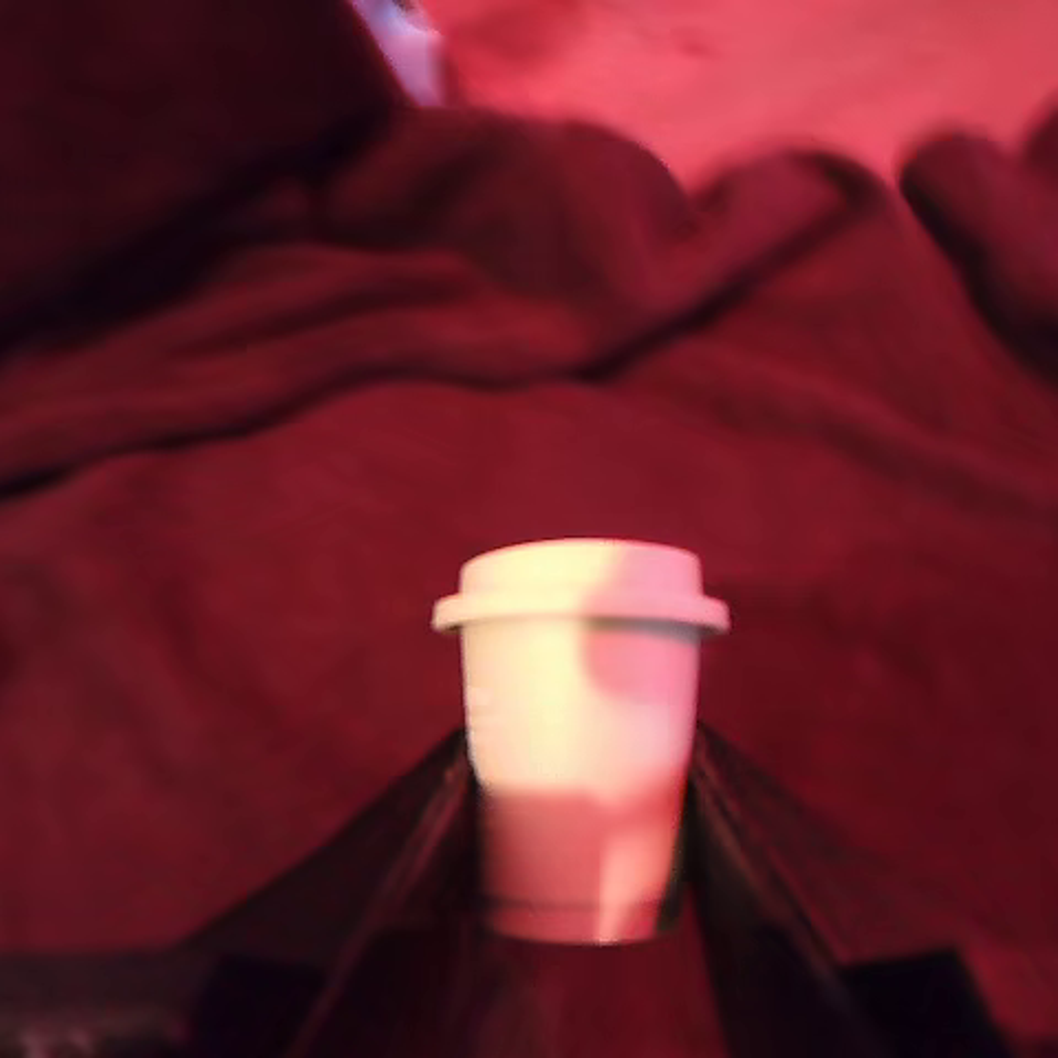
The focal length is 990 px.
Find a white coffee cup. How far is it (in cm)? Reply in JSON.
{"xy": [580, 629], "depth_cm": 10.5}
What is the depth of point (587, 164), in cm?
26.2
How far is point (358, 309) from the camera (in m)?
0.266
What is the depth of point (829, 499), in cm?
25.4
